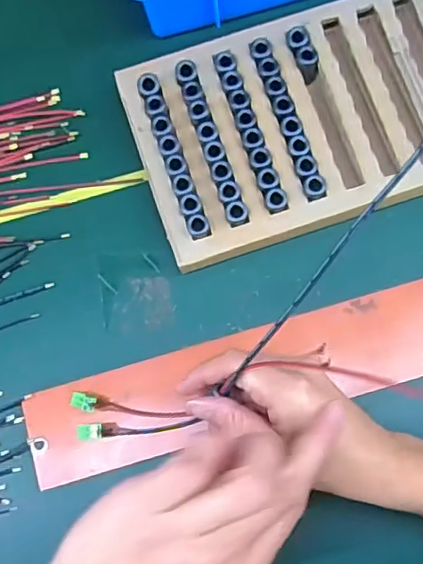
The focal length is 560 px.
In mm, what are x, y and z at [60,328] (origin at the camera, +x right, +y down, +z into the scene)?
(-118, 38, 451)

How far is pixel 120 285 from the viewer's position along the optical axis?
0.46 m

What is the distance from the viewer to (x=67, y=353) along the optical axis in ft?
1.46

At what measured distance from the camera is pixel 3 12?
0.58 m

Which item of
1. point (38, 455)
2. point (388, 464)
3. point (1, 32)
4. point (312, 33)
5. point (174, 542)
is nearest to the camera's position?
point (174, 542)

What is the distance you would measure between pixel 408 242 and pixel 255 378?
184mm

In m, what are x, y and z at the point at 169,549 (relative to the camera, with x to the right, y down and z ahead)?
(-0.019, 0.125, 0.256)

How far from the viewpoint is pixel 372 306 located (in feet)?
1.39

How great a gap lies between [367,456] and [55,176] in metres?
0.33

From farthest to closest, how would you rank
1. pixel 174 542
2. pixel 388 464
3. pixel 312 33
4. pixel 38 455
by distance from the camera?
pixel 312 33 → pixel 38 455 → pixel 388 464 → pixel 174 542

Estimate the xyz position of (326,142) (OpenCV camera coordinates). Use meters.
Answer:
(0.091, -0.109, 0.441)

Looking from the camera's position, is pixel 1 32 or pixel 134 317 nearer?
pixel 134 317

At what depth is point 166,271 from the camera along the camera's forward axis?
0.45m

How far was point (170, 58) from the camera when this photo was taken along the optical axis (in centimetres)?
46.5

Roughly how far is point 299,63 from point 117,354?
0.893 feet

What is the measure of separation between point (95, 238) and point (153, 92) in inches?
4.90

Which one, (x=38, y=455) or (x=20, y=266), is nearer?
(x=38, y=455)

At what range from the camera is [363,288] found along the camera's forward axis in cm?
44.4

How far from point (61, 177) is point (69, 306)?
0.362 feet

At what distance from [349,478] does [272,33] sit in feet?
1.15

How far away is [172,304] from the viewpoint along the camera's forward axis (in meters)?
0.45

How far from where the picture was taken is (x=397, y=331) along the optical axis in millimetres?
415
